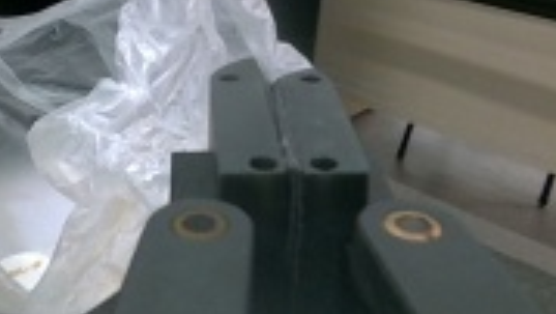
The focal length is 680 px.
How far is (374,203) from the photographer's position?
8.6cm

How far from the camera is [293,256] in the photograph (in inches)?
3.39

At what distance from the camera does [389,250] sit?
0.071 metres

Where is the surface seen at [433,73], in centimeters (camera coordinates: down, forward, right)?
(-21.6, 174.4, 38.7)

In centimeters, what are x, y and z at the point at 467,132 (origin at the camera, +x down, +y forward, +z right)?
(-6.7, 174.0, 46.3)

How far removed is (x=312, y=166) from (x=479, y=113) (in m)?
1.691

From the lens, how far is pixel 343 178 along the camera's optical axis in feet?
0.273

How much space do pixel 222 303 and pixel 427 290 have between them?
19mm

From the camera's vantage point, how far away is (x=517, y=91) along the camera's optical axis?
63.87 inches

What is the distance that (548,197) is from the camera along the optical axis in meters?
2.088

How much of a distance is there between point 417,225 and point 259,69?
57 mm

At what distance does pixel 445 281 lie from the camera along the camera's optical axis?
0.066m

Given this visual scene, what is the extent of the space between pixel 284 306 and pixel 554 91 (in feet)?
5.276

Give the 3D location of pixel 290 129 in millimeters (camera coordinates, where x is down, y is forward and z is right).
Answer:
(-4, 94, 1)

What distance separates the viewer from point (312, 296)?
8.6 cm

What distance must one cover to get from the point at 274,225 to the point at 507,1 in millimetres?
1167

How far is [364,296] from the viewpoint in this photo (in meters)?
0.073
